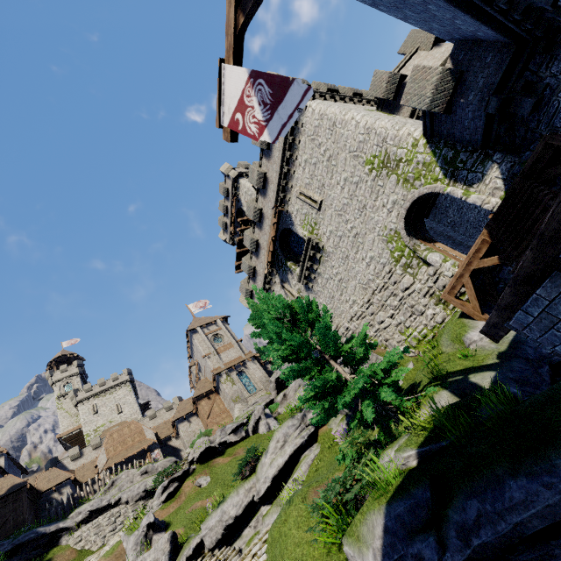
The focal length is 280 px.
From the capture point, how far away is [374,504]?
211 inches

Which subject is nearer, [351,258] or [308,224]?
[351,258]

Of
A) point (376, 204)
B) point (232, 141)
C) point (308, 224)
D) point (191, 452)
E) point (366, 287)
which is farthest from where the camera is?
point (191, 452)

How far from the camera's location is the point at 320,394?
357 inches

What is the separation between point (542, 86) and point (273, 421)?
27208 millimetres

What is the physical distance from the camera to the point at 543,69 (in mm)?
8906

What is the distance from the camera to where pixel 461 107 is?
34.8 feet

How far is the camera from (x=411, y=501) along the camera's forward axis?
4.75 metres

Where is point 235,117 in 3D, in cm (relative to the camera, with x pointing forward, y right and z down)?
(577, -93, -336)

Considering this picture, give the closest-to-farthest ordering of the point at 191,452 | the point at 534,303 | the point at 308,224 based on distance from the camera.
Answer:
the point at 534,303, the point at 308,224, the point at 191,452

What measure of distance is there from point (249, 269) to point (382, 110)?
55.3 feet

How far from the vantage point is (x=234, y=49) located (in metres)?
5.67

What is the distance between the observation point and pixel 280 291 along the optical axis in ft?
85.2

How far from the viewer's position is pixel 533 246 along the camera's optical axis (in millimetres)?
3197

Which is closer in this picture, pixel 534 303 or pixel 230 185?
pixel 534 303

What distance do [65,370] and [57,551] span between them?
5422cm

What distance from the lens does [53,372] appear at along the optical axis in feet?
209

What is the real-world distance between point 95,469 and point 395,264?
40.8 meters

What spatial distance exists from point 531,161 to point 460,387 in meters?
6.94

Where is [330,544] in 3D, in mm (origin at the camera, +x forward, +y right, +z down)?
(6477, 1144, 6102)

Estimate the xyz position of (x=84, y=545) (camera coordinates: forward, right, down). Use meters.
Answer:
(21.56, -15.06, 20.38)

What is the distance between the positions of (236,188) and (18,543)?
125ft

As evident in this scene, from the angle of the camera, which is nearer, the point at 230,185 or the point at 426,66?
the point at 426,66
